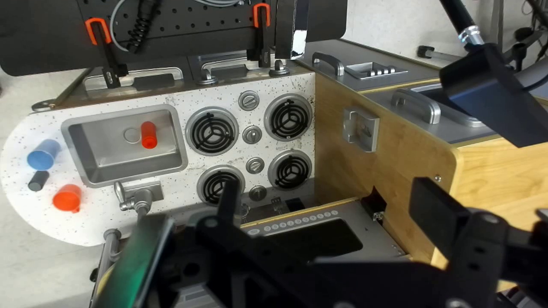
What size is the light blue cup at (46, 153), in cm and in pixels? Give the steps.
Actual size: about 7.8 cm
Edge pixels: (32, 167), (58, 143)
Size in the image = sqrt((58 - 32)^2 + (167 - 143)^2) = 35 px
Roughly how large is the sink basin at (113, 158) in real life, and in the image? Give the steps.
Actual size: about 25.5 cm
Edge pixels: (71, 155), (182, 133)
Size in the image = sqrt((182 - 71)^2 + (155 - 133)^2) = 113 px
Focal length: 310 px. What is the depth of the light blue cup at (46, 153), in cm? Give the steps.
Distance = focal length * actual size / size in the image = 310 * 7.8 / 35 = 69.1 cm
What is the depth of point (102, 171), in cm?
77.0
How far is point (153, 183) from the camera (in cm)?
77.2
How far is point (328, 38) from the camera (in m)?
0.579
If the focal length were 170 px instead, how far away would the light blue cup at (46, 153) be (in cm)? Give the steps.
Distance = focal length * actual size / size in the image = 170 * 7.8 / 35 = 37.9 cm
